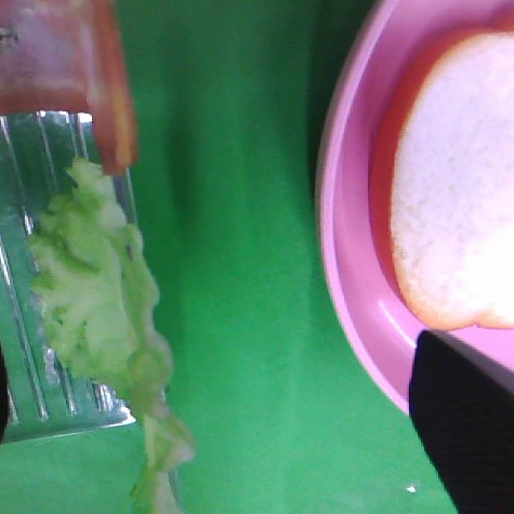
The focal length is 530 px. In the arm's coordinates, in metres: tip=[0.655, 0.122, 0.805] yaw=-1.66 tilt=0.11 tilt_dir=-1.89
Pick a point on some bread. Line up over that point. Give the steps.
Bread: pixel (463, 179)
Where the gripper would land: (182, 243)
Error right in the picture ≈ 0.081 m
Error up in the picture ≈ 0.031 m
Picture right, in the arm's axes = (cos(yaw), sin(yaw)) = (cos(-1.66), sin(-1.66)) = (-0.089, -0.996)
Picture up, in the arm's axes = (-sin(yaw), cos(yaw)) = (0.996, -0.089)
Move = error right · picture right + error up · picture up = 0.081 · (-0.089, -0.996) + 0.031 · (0.996, -0.089) = (0.024, -0.083) m
Target = tip + move = (0.655, 0.122) + (0.024, -0.083) = (0.679, 0.039) m
Distance to move = √(0.024² + (-0.083)²) = 0.086 m
Lined up to begin with (within 0.02 m)? 0.086 ≥ 0.02, so no
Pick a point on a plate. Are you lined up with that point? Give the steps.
Plate: pixel (381, 330)
Where the gripper would land: (182, 243)
Error right in the picture ≈ 0.068 m
Error up in the picture ≈ -0.025 m
Picture right, in the arm's axes = (cos(yaw), sin(yaw)) = (cos(-1.66), sin(-1.66)) = (-0.089, -0.996)
Picture up, in the arm's axes = (-sin(yaw), cos(yaw)) = (0.996, -0.089)
Move = error right · picture right + error up · picture up = 0.068 · (-0.089, -0.996) + (-0.025) · (0.996, -0.089) = (-0.031, -0.066) m
Target = tip + move = (0.655, 0.122) + (-0.031, -0.066) = (0.624, 0.056) m
Distance to move = √((-0.031)² + (-0.066)²) = 0.073 m
Lined up (within 0.02 m)? 0.073 ≥ 0.02, so no
